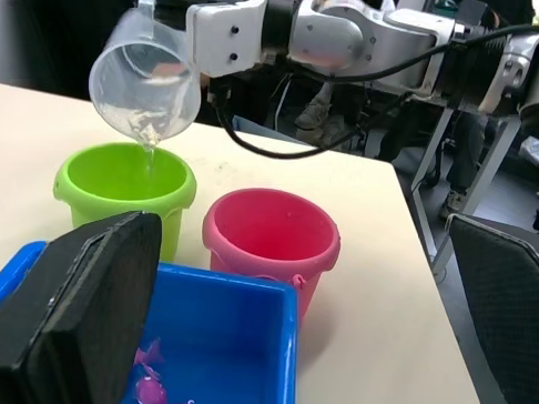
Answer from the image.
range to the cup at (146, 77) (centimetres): 34.4
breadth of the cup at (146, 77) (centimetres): 8.0
